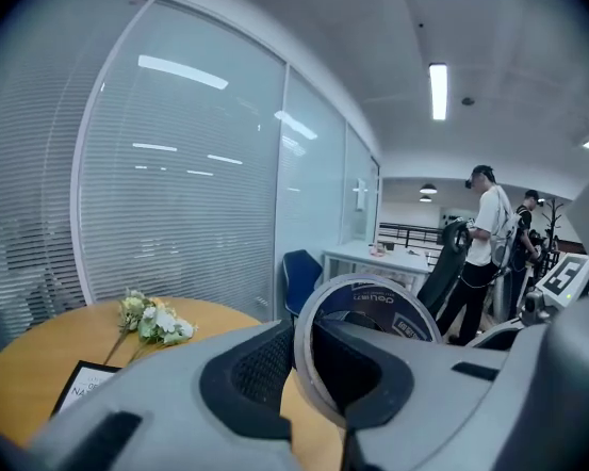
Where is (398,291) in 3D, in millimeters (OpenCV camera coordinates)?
(78, 42, 104)

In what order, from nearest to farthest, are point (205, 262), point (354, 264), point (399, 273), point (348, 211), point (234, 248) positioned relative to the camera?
point (205, 262) < point (234, 248) < point (399, 273) < point (348, 211) < point (354, 264)

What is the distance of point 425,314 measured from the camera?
0.309 feet

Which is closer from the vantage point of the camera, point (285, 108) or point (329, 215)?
point (285, 108)

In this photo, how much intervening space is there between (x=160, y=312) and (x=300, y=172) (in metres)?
1.262

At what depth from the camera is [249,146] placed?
0.901m

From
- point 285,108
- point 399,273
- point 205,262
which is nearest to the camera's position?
point 205,262

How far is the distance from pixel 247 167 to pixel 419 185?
15.733ft

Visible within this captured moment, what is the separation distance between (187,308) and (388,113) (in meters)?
4.495

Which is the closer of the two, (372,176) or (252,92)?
(252,92)

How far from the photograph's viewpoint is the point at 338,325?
0.284 feet

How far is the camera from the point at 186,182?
674mm

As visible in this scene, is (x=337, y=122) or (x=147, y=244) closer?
(x=147, y=244)

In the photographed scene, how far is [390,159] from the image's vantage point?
3.238 metres

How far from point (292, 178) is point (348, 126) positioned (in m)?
1.484

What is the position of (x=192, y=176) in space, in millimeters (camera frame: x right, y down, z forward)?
(-499, -291, 687)

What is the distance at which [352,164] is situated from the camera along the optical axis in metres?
2.048

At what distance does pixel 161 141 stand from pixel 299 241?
45.30 inches

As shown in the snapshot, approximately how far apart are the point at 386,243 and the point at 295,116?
5.186ft

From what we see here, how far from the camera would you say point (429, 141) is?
2.631 metres

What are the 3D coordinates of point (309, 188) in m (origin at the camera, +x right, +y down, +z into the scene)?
(0.131, -0.421, 1.387)

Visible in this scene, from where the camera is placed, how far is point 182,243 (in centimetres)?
69.3

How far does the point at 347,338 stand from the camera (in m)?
0.072
